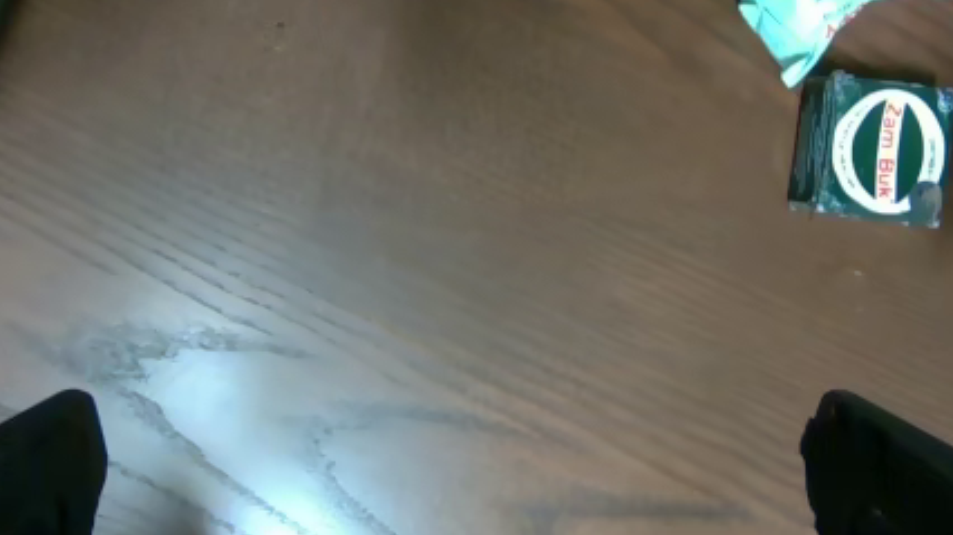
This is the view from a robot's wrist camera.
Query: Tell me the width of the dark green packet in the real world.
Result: roughly 66 millimetres
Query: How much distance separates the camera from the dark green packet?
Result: roughly 322 millimetres
